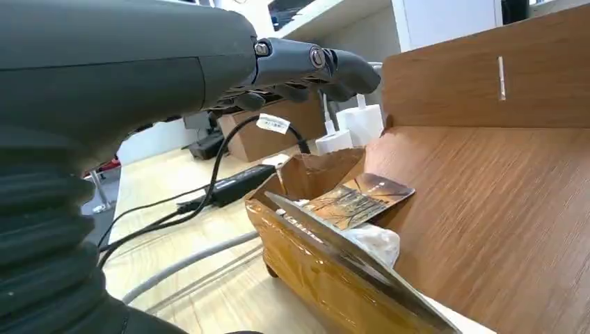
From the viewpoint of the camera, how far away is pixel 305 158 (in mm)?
233

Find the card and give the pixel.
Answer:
(358, 198)

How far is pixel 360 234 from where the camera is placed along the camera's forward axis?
161mm
